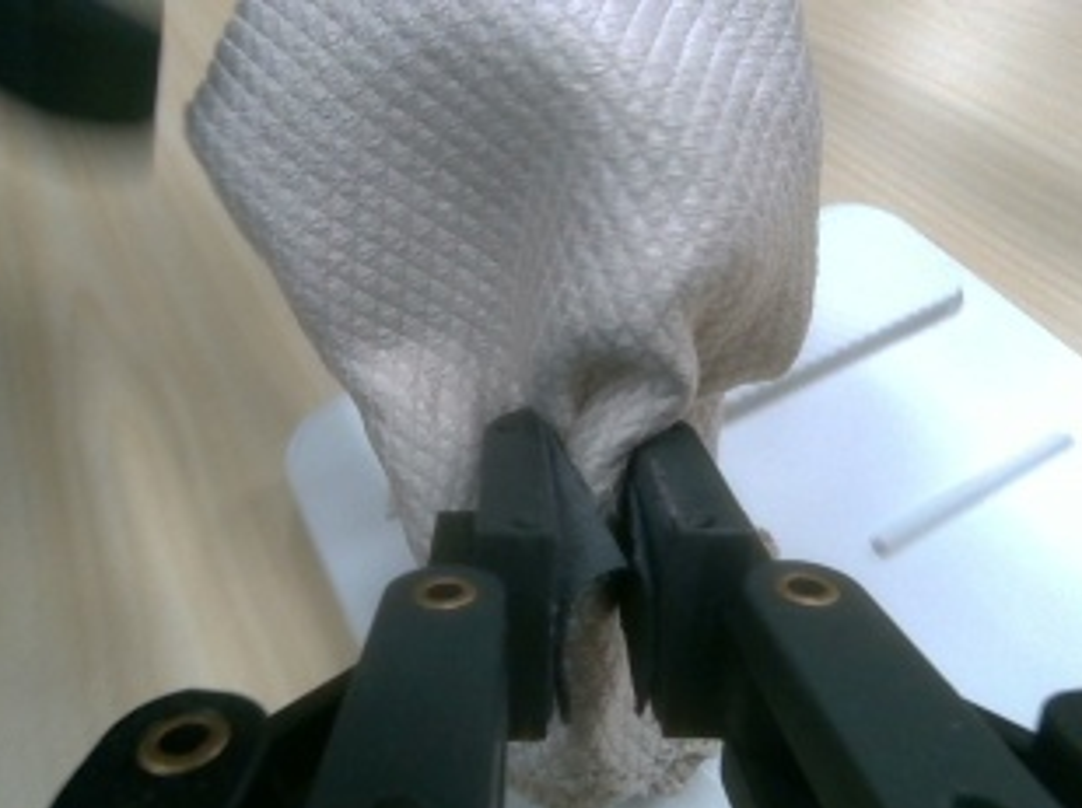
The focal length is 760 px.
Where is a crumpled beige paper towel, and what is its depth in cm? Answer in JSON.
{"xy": [544, 194], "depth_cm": 8.4}
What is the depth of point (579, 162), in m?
0.08
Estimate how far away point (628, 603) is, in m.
0.08
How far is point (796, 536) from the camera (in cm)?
14.3
